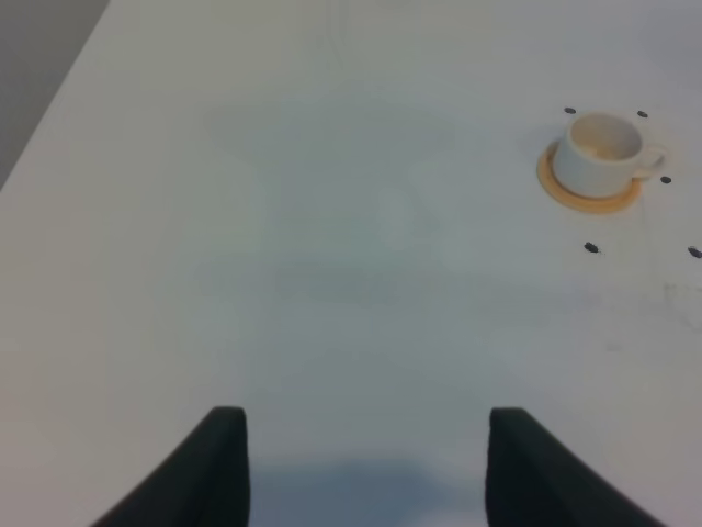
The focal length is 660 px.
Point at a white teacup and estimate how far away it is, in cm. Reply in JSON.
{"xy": [603, 150], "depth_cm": 45.1}
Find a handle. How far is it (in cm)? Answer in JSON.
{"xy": [654, 159], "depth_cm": 46.3}
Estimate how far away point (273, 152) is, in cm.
47.4
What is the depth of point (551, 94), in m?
0.52
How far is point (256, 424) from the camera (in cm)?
34.4
